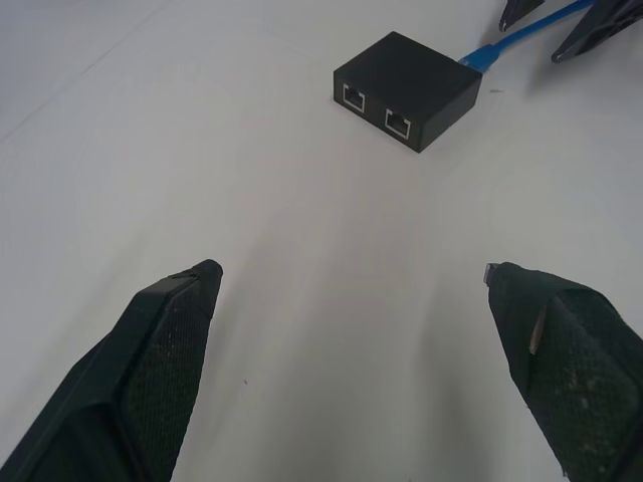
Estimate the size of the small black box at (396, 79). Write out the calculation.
Real size ≈ 5.9 cm
Edge pixels: (358, 56), (458, 118)
Size in pixels = √((458 − 358)² + (118 − 56)²) = 118 px
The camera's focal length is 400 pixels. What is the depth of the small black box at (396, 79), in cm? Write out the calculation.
Distance from the camera = focal length × real size / size in pixels = 400 × 5.9 / 118 = 20.0 cm
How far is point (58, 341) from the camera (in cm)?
14.5
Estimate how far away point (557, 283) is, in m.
0.076
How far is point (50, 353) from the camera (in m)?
0.143
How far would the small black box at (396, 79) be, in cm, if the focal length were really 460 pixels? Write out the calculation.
Distance from the camera = focal length × real size / size in pixels = 460 × 5.9 / 118 = 23.0 cm
